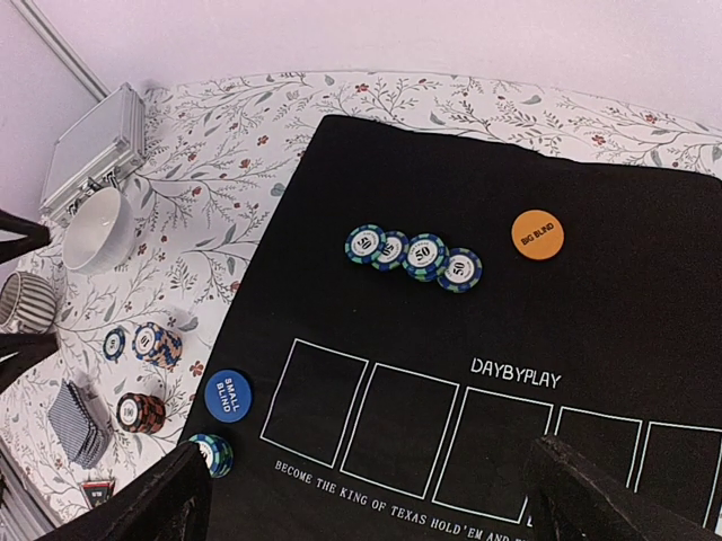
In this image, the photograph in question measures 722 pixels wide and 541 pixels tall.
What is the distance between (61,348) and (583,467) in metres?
0.591

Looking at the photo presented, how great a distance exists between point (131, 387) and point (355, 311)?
271mm

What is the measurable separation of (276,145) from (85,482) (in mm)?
481

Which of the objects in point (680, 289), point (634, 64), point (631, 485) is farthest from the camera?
point (634, 64)

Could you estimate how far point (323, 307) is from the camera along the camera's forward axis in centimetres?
34.2

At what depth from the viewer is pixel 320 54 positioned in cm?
47.5

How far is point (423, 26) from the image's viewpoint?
386mm

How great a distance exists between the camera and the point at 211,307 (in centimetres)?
37.8

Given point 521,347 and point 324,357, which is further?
point 324,357

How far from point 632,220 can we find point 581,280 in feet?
0.276

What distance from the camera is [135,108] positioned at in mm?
564

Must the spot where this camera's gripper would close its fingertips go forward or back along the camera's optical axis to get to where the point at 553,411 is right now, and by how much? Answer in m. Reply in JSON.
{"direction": "forward", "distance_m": 0.161}

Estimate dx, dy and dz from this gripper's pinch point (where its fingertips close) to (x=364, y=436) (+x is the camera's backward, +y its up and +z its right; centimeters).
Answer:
(-19.3, -8.1, 0.0)

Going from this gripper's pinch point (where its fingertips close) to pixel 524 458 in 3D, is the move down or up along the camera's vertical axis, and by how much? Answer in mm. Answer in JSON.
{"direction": "down", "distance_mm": 90}

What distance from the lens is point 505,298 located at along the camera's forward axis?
30.4cm

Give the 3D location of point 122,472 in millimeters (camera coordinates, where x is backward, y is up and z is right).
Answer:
(-320, -221, -261)

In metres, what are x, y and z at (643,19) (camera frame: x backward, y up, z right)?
(-0.260, 0.252, 0.284)

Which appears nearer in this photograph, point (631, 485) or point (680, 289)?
point (631, 485)

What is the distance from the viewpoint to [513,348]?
28.5 centimetres

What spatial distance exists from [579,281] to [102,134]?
2.249ft

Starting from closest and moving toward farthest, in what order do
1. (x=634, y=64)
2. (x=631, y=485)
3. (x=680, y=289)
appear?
(x=631, y=485)
(x=680, y=289)
(x=634, y=64)

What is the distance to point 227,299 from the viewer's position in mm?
377

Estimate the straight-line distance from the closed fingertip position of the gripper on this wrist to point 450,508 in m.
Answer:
0.209

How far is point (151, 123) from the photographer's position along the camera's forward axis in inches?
22.81

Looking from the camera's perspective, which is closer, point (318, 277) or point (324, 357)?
point (324, 357)

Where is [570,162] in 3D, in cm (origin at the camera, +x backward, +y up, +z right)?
(-34.2, 10.7, 21.0)

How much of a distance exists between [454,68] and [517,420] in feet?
1.319
